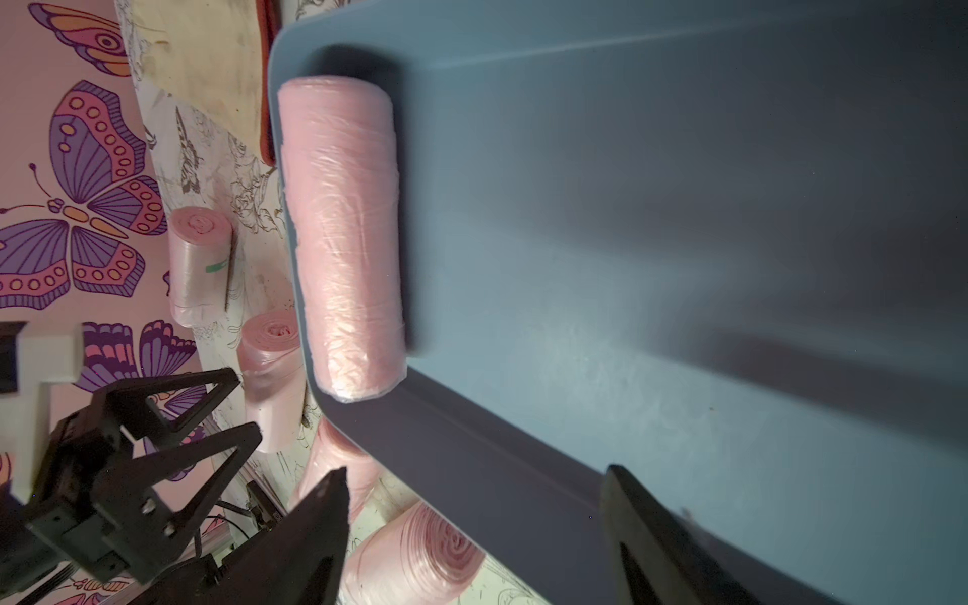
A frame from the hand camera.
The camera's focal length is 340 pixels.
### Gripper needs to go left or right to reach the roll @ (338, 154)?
left

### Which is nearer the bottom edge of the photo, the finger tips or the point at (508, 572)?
the point at (508, 572)

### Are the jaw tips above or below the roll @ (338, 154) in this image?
below

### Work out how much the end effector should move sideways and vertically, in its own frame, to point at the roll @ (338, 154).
5.8 cm left; 7.4 cm up

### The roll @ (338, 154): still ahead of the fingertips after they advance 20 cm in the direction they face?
no

